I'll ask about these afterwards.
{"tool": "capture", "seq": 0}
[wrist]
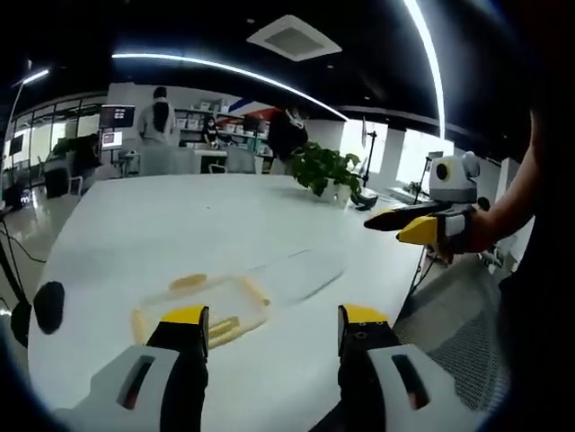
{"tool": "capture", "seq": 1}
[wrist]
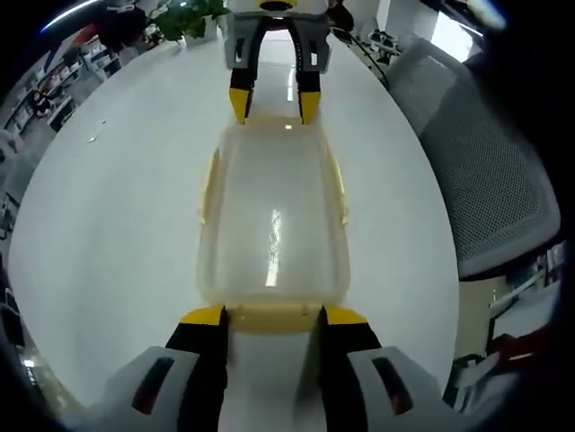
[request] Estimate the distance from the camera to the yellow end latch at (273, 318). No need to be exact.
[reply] 11 cm
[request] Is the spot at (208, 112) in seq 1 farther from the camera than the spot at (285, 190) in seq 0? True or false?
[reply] false
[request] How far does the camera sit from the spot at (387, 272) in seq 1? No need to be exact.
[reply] 14 cm
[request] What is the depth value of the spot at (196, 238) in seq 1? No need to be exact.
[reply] 15 cm
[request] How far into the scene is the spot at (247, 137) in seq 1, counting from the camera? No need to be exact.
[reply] 19 cm
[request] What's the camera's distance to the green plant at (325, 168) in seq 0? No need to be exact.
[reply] 85 cm
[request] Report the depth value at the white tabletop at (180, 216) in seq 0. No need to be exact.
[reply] 50 cm
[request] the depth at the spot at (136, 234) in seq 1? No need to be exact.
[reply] 14 cm
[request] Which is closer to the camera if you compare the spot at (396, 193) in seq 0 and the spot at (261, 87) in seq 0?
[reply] the spot at (396, 193) in seq 0
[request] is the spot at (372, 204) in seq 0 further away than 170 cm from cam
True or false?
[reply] false
